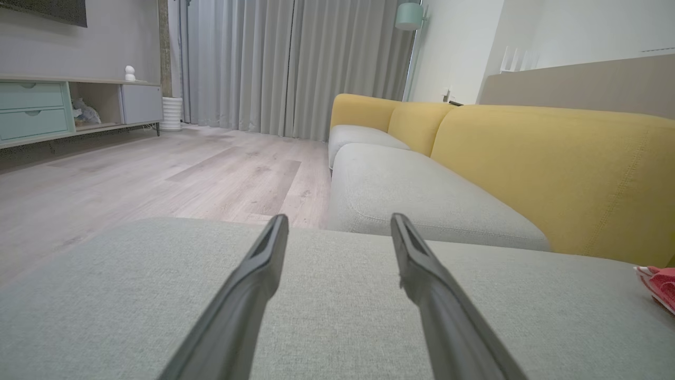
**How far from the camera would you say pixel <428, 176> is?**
0.94m.

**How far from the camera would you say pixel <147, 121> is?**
2.29m.

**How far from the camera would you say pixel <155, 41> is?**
2.64m.

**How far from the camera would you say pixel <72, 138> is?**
2.00m.

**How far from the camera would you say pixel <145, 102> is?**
2.21m.

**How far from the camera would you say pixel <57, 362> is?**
0.18m.

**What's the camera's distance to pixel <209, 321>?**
0.06m.

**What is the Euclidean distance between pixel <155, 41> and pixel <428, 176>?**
3.25m.

